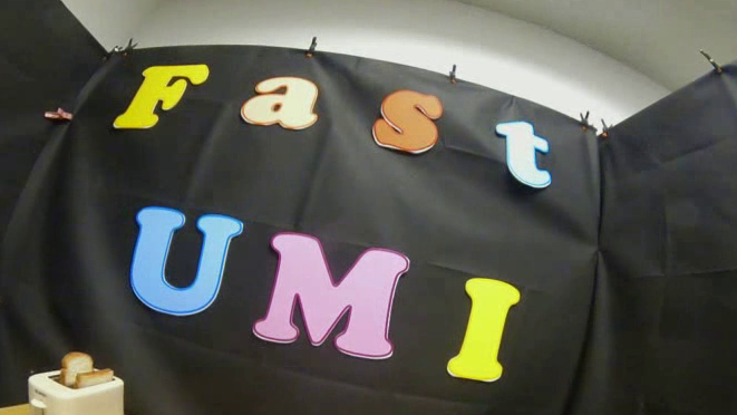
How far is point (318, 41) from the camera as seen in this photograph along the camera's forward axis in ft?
4.19

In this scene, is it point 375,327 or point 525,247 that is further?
point 525,247

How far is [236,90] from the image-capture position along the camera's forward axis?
1.09m

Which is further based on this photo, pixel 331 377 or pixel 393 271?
pixel 393 271

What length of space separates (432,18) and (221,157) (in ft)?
3.76

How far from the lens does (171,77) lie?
1.12 metres

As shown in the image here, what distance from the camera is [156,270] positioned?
83.5 cm

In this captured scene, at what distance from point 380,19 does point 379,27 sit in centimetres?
7.4

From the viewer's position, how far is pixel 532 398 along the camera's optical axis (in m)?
0.76

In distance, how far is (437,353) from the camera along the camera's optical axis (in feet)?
2.61

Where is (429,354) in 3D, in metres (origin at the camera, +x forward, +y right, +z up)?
(0.794, 0.149, -0.394)

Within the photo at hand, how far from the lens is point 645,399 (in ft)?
1.83

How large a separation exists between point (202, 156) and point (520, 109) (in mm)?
1022

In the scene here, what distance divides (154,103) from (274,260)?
0.80 m

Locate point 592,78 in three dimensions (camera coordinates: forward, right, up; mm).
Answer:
(1385, 1020, 764)

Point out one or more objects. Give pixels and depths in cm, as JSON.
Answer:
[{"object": "toaster", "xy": [76, 412], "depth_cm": 38.3}]

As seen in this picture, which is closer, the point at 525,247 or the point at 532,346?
the point at 532,346

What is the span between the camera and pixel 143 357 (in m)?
0.74
